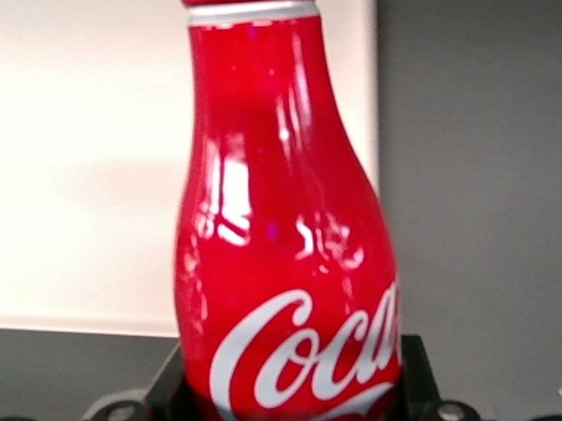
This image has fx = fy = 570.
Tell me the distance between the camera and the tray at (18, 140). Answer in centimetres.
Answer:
39.7
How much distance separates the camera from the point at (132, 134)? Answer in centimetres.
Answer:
37.7
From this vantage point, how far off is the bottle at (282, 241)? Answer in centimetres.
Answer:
10.2
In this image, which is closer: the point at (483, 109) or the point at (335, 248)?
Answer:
point at (335, 248)
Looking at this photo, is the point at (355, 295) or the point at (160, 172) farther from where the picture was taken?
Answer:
point at (160, 172)
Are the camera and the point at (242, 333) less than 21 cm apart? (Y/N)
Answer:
Y
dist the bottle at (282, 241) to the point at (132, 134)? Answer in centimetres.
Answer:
29.7
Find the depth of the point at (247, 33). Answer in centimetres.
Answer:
9.7
